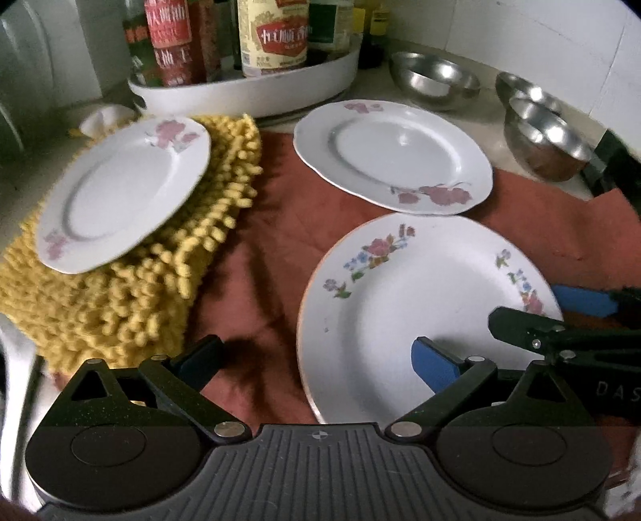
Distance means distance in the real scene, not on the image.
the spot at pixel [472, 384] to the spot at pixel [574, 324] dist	174 millimetres
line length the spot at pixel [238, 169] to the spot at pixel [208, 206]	40 millimetres
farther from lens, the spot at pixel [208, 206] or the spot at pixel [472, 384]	the spot at pixel [208, 206]
